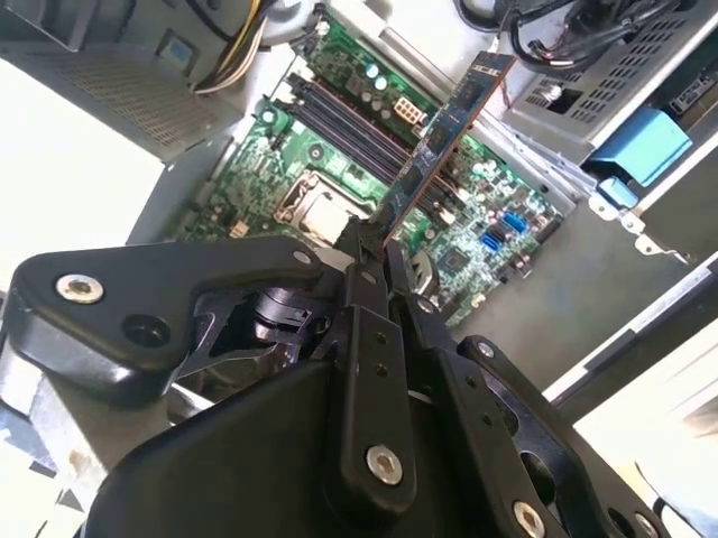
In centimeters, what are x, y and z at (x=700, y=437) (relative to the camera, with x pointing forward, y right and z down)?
(85.1, 66.4, 32.9)

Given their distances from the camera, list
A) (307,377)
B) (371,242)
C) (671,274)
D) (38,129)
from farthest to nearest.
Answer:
(671,274), (38,129), (371,242), (307,377)

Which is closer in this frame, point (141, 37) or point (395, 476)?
point (395, 476)

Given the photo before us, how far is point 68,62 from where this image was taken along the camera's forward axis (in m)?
0.221

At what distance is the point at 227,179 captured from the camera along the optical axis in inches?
13.93

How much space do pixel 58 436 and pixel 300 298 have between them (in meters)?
0.057

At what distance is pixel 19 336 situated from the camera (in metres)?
0.063

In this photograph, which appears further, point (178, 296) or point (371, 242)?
point (371, 242)

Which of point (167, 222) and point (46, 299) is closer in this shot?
point (46, 299)

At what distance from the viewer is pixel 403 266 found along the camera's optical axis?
0.482ft

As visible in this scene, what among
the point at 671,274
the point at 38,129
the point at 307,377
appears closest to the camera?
the point at 307,377

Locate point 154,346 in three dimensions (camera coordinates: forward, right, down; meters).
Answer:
(0.066, -0.031, 0.012)

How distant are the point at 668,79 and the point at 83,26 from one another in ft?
0.832

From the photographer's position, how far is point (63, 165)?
0.205 metres

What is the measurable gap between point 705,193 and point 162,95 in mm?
307

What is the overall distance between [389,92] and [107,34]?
0.626 feet

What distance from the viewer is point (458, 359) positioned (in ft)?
0.318

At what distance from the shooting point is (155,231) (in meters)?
0.288

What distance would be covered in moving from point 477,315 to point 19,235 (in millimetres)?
335

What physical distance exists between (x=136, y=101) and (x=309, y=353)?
0.201 meters

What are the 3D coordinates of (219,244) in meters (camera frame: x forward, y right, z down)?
(0.098, -0.031, -0.005)

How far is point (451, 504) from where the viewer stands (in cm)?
7.0

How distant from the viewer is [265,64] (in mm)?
321
